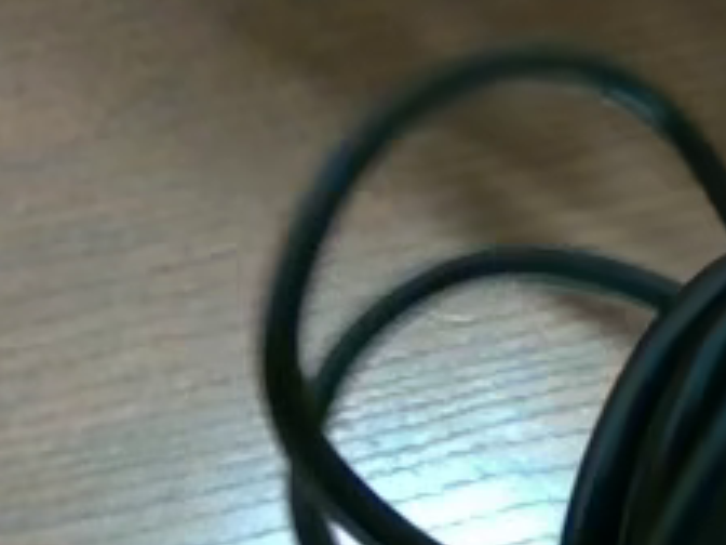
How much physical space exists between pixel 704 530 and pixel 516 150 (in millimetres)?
141

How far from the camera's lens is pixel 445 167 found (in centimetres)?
21.6

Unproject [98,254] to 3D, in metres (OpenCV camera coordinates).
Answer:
(-0.049, -0.003, 0.218)

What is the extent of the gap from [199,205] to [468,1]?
0.218 feet

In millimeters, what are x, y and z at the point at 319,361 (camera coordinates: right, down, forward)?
(-8, 18, 219)

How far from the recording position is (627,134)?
0.21 meters

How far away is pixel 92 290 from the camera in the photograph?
0.22m

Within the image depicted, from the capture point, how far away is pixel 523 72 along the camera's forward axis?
0.703 feet

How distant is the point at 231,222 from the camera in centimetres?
21.7

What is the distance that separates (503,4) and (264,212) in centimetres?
6.3

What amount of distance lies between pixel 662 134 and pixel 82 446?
131 millimetres

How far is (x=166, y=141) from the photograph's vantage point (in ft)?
0.71

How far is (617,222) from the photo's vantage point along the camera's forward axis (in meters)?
0.22

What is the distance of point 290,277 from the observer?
21.8cm

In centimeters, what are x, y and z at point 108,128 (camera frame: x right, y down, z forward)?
(-4.6, -2.7, 21.7)

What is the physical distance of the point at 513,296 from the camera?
218 millimetres

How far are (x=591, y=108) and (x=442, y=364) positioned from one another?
6.1 cm
